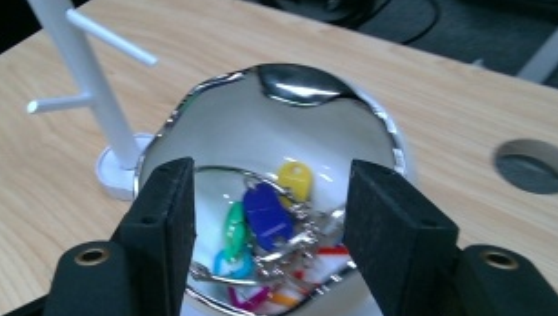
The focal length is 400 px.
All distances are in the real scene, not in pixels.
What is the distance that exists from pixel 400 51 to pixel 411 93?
5.8 cm

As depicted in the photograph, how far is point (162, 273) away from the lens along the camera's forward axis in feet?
0.23

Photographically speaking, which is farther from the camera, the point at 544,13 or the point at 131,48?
the point at 544,13

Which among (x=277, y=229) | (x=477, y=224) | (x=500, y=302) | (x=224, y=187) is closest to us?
(x=500, y=302)

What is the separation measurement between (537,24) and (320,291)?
64.32 inches

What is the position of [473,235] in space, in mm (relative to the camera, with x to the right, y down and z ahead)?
(119, 48, 253)

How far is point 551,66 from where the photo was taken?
1.26 meters

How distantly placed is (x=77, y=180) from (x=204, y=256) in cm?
16.5

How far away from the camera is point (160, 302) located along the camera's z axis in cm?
7.2

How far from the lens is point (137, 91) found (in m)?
0.39

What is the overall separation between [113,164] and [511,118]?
0.31 m

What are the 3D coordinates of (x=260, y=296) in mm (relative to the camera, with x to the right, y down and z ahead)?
(-9, 69, 192)

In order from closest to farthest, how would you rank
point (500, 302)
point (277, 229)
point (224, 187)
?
point (500, 302), point (277, 229), point (224, 187)

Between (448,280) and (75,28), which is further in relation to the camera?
(75,28)

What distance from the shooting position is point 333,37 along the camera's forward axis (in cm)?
40.8

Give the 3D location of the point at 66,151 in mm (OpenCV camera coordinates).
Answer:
(-191, -6, 337)

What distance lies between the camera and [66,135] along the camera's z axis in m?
0.35

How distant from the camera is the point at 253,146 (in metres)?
0.24

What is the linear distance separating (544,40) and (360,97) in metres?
1.50

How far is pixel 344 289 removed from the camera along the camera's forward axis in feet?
0.51

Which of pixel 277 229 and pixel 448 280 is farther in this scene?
pixel 277 229

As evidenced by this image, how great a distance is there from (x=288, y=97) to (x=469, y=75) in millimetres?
236

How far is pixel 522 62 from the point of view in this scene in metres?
1.33
